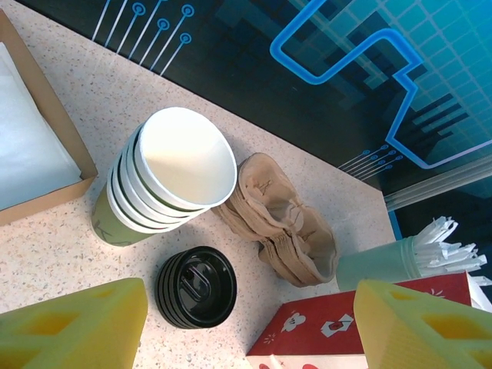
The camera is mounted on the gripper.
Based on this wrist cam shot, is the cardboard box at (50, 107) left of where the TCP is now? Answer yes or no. Yes
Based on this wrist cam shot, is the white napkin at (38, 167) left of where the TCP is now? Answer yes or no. Yes
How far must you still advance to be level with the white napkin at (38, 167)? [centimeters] Estimated 21.4 centimeters.
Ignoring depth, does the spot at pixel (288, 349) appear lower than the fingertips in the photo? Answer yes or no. Yes.
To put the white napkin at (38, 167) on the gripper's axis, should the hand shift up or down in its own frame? The gripper should go down.
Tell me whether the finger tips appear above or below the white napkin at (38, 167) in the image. In the image, the finger tips are below the white napkin at (38, 167).
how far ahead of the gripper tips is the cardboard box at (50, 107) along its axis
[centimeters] 25.5 centimeters more.
